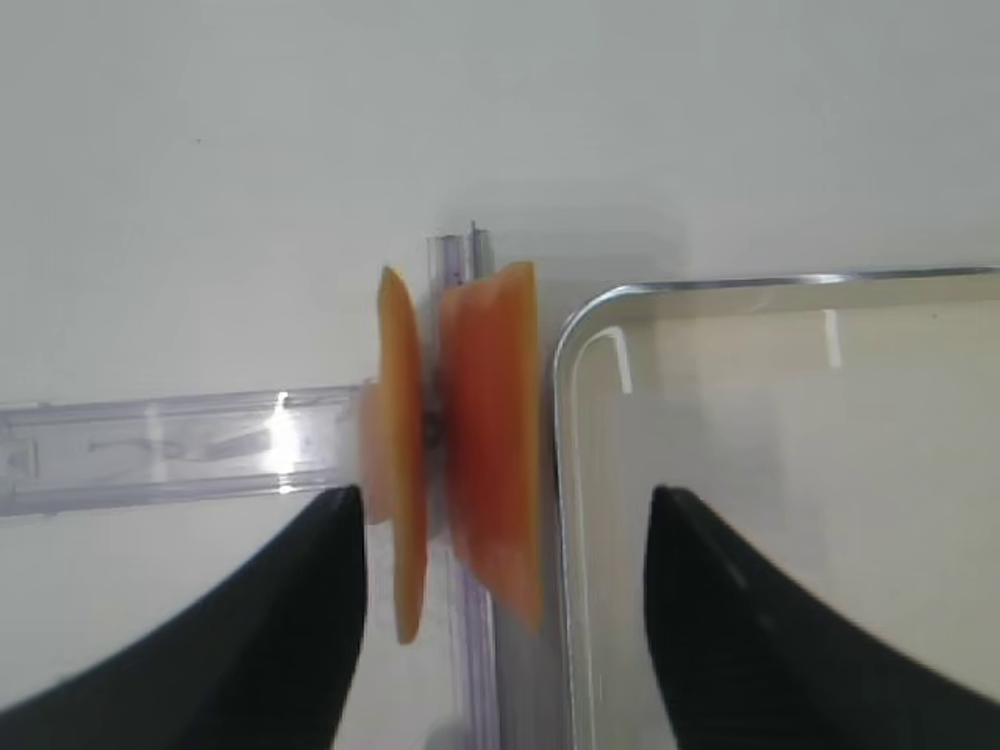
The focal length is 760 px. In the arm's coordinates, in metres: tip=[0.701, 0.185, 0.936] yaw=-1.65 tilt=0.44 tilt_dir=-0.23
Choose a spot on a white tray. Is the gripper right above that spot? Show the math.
White tray: at (824, 405)
Where the gripper would land: (483, 467)
Error right in the image ≈ 0.126 m
Error up in the image ≈ 0.013 m
Image right, in the arm's axes = (cos(yaw), sin(yaw)) = (cos(-1.65), sin(-1.65)) = (-0.079, -0.997)
Image up, in the arm's axes = (-sin(yaw), cos(yaw)) = (0.997, -0.079)
Move = error right × image right + error up × image up = 0.126 × (-0.079, -0.997) + 0.013 × (0.997, -0.079) = (0.003, -0.127) m
Goal = tip + move = (0.701, 0.185) + (0.003, -0.127) = (0.704, 0.058) m
Distance to move = √(0.003² + (-0.127)²) = 0.127 m
Lined up (within 0.02 m)? 0.127 ≥ 0.02, so no
